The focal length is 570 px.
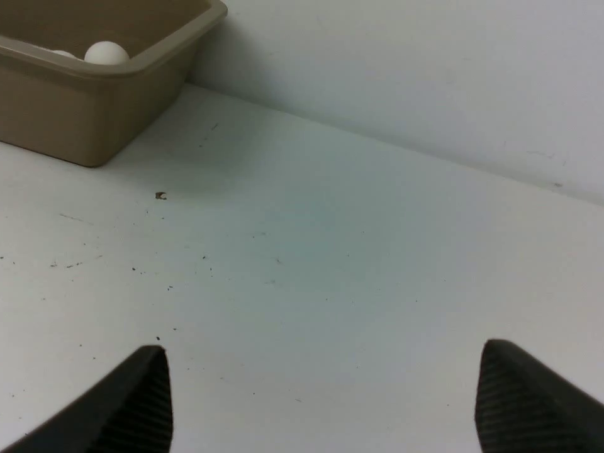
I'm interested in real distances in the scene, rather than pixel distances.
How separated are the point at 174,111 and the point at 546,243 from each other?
1.166ft

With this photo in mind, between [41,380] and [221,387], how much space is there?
86mm

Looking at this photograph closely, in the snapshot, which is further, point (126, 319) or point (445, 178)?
point (445, 178)

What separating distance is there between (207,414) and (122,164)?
0.237 metres

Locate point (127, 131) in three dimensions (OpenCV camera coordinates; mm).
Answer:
(-138, -75, 455)

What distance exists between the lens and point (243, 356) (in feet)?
1.038

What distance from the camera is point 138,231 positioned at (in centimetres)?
38.5

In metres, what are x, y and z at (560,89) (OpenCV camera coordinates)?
(0.240, -0.127, 0.533)

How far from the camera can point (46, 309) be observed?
314mm

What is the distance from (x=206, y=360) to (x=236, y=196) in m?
0.168

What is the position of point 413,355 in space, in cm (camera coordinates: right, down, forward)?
(6.8, 7.8, 34.5)

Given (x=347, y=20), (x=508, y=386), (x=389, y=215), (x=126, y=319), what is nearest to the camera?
(x=508, y=386)

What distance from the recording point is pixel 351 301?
1.226 feet

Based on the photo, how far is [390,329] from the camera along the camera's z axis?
359 mm

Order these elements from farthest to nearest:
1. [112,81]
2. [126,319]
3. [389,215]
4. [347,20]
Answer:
[347,20] → [389,215] → [112,81] → [126,319]

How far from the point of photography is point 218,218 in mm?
417

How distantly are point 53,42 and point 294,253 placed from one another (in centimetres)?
36.0

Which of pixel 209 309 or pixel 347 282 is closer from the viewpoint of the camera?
pixel 209 309

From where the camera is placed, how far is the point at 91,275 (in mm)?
343

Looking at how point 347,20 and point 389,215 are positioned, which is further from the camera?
point 347,20

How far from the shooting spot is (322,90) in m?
0.578

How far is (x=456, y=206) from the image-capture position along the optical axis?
509 millimetres
